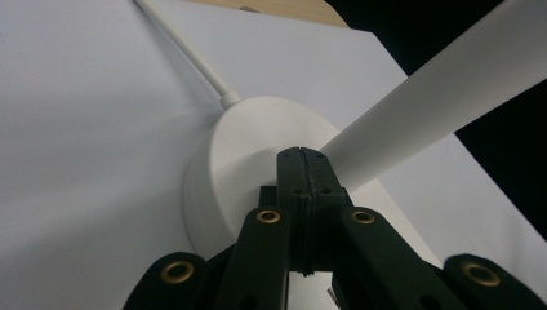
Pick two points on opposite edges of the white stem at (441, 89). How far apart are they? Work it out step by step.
Actual size ≈ 2.1 cm
Endpoints: (426, 63), (463, 126)
Size in pixels = √((463 - 426)² + (126 - 63)²) = 73 px
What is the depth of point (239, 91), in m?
0.179
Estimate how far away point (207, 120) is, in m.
0.150
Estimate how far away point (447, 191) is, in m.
0.287
